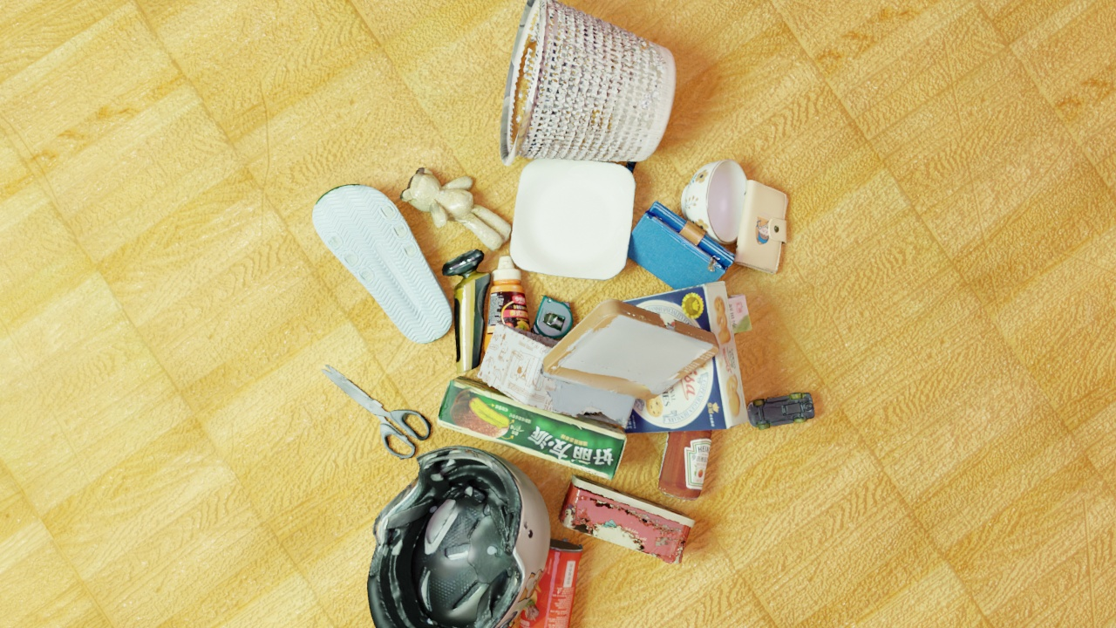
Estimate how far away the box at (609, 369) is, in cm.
97.5
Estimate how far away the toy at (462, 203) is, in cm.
110.0
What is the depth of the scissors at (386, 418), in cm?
110.8
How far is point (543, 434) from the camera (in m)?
1.026
